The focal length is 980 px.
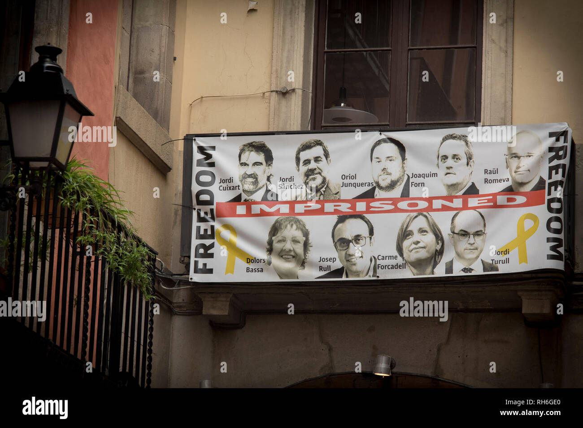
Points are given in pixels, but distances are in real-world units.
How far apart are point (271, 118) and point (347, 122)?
0.82 meters

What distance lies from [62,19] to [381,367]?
14.3 feet

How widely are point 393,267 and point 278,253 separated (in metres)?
1.12

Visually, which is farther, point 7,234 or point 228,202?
point 228,202

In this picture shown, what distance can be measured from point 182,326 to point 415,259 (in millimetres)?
2646

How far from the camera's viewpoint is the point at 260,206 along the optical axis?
31.3 feet

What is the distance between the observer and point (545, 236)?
884cm

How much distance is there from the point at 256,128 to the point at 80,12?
9.29ft

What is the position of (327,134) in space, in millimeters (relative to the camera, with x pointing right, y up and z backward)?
(357, 783, -9664)

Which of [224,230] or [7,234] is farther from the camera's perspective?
[224,230]

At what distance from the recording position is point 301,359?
10.1 metres

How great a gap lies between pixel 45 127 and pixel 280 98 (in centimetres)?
509

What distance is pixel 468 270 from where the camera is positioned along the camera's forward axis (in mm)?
9023

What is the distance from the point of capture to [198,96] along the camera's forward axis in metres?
10.8

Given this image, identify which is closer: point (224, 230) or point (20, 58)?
point (20, 58)

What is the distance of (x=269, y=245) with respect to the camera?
946 cm

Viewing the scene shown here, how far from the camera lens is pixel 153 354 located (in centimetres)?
962

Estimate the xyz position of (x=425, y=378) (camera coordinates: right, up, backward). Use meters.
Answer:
(1.35, -1.65, -9.79)

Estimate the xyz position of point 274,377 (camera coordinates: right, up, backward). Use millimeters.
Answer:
(-178, -1691, -10078)

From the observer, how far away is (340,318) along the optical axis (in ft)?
33.1

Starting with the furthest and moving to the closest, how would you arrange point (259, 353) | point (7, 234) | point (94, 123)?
1. point (259, 353)
2. point (94, 123)
3. point (7, 234)

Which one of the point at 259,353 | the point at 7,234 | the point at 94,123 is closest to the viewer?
the point at 7,234

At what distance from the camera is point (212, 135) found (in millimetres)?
9781
